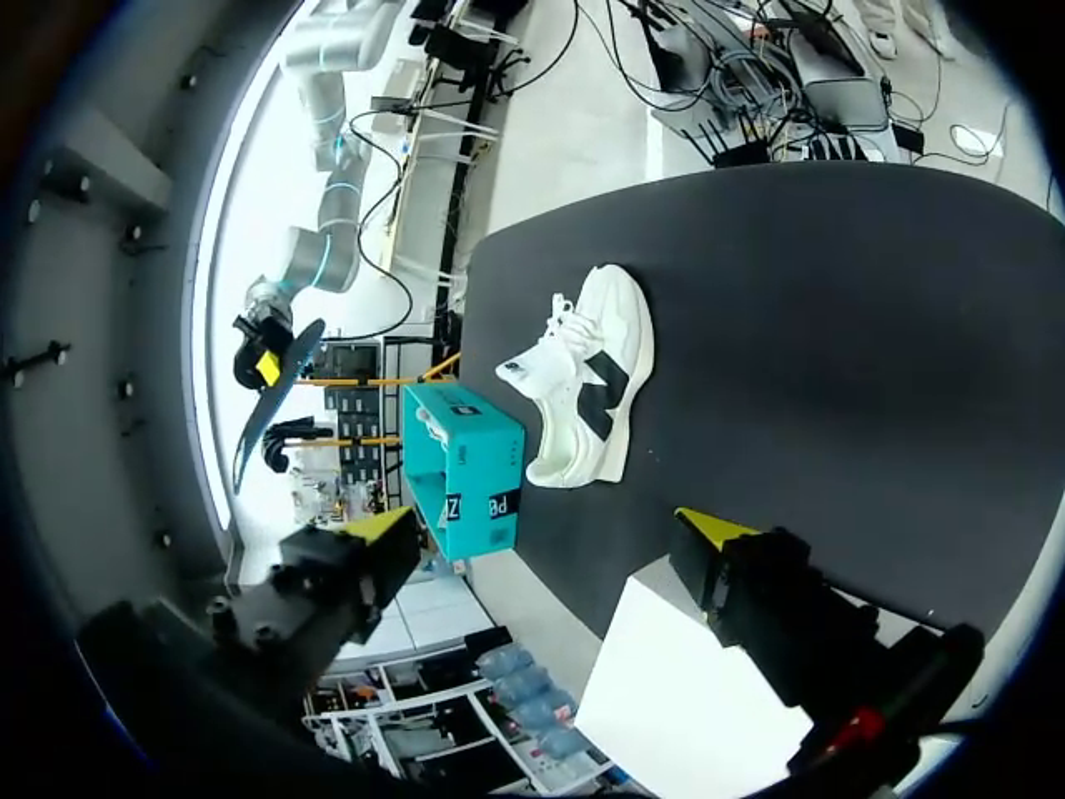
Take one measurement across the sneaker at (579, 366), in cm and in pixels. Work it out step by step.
True size ≈ 25.3 cm
Edge pixels: (559, 296), (613, 481)
Size in pixels = √((613 - 559)² + (481 - 296)²) = 193 px
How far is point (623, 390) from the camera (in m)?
0.41
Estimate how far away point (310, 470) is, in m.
2.96
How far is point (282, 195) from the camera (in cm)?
218.2
